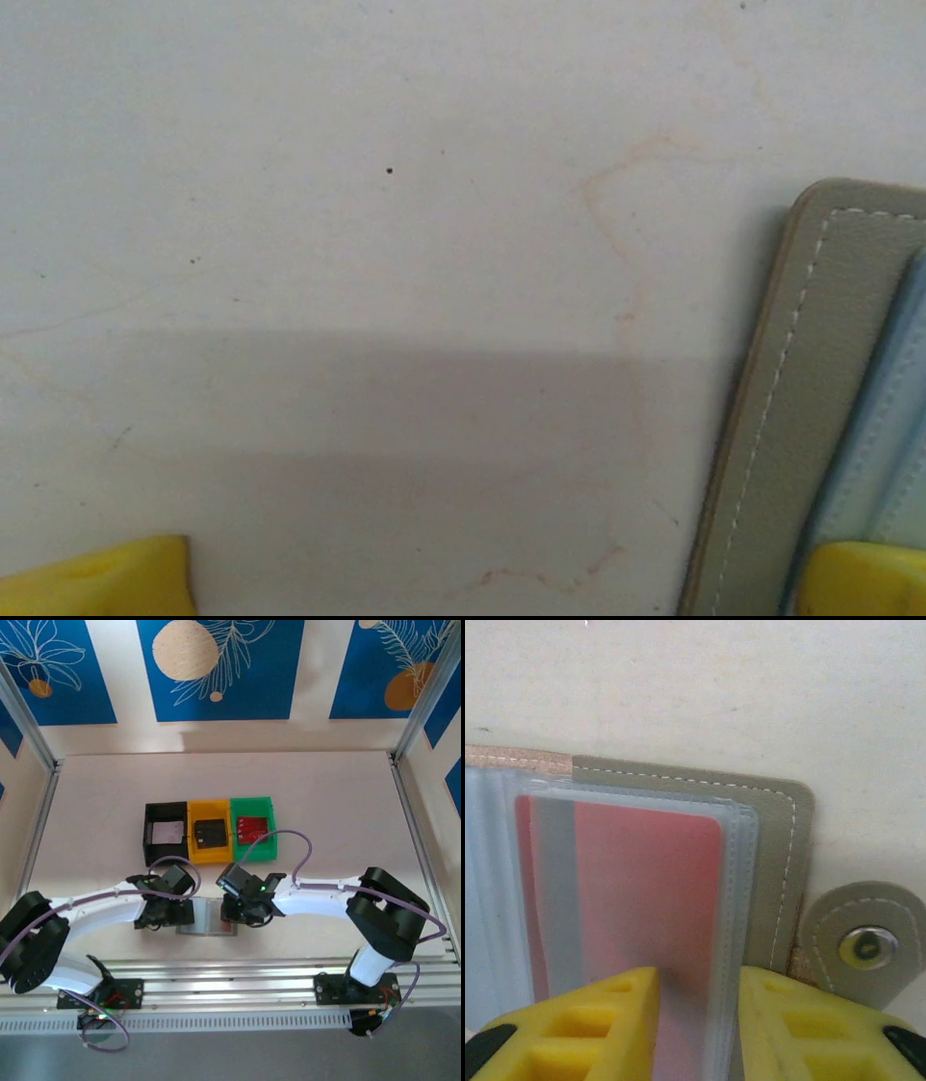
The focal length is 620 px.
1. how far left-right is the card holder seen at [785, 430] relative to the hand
1.4 inches right
